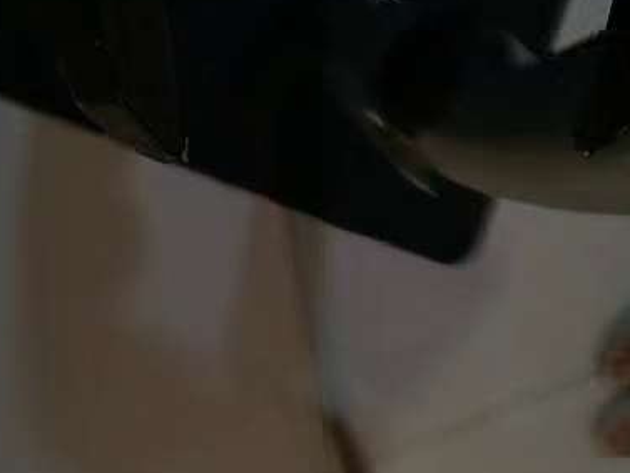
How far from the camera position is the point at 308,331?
701 mm

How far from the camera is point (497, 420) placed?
2.772 ft

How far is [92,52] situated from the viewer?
0.261 ft

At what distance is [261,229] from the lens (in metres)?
0.65

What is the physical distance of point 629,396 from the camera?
0.92 meters

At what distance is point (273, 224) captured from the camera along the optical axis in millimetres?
646

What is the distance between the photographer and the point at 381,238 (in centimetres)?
70.3
